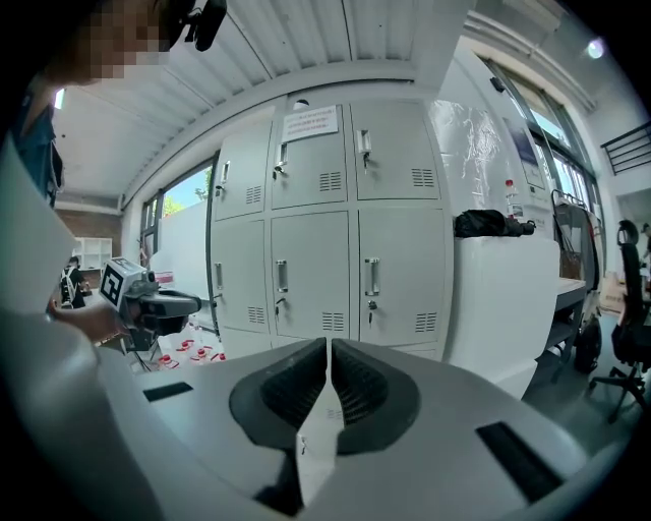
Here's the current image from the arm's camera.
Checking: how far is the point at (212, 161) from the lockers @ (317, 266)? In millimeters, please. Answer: roughly 2234 mm
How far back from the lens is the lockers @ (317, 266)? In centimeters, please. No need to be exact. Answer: 49 cm from the camera.
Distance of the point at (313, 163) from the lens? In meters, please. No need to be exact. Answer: Approximately 0.49 m.
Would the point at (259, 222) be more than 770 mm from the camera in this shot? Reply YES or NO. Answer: NO.
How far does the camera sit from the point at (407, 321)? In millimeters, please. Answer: About 442 mm.
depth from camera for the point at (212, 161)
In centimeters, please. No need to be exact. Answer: 151 cm, roughly.
